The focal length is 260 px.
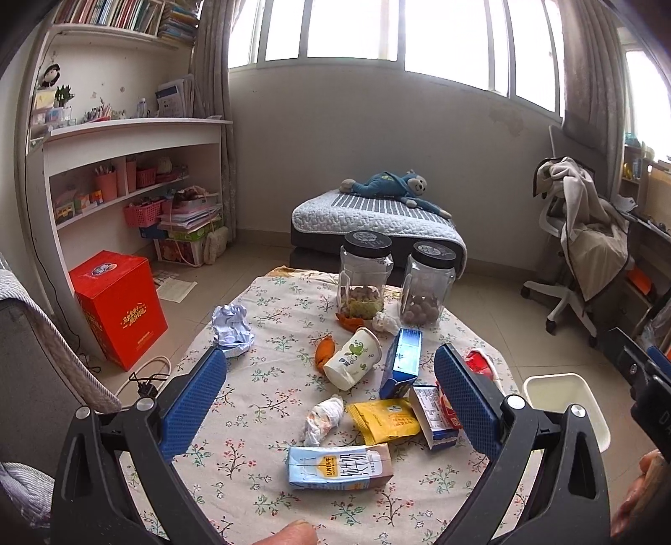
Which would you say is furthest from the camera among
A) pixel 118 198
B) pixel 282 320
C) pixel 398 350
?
pixel 118 198

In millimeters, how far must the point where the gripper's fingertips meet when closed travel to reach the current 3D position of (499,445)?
94

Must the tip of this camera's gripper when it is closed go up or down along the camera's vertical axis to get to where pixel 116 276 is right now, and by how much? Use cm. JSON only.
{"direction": "up", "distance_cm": 3.9}

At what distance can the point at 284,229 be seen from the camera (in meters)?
1.465

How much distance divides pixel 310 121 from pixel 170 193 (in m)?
0.815

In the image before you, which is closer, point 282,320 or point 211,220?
point 282,320

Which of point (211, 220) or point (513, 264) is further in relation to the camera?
point (513, 264)

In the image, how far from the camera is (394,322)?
476 millimetres

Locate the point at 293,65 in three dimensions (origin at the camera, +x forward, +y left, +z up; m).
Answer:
(1.017, 0.196, 1.120)

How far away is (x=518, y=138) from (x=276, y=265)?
1509 mm

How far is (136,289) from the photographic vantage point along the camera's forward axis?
2.104 ft

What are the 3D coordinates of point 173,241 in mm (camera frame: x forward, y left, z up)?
(1185, 833, 191)

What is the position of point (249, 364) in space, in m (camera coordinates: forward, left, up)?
(0.407, 0.137, -0.147)

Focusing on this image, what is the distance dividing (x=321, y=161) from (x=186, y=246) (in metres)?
0.833

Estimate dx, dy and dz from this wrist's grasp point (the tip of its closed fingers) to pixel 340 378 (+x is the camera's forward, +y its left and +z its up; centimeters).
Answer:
(22.2, -1.5, -11.1)

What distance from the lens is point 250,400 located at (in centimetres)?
34.2

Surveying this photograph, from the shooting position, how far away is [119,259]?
66.9 cm

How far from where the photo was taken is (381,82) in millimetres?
1010

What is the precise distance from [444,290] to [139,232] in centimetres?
148.1

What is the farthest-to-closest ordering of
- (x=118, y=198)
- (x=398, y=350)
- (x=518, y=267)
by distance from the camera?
(x=518, y=267) → (x=118, y=198) → (x=398, y=350)

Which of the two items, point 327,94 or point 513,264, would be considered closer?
point 327,94

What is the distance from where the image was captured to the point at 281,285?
618 mm

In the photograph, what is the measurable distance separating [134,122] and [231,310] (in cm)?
72.2

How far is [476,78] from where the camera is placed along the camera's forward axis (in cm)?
92.1

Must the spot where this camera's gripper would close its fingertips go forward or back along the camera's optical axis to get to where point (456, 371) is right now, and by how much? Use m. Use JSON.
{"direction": "back", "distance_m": 0.039}

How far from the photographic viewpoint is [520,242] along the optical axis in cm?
124.3

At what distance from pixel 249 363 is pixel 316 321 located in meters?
0.167
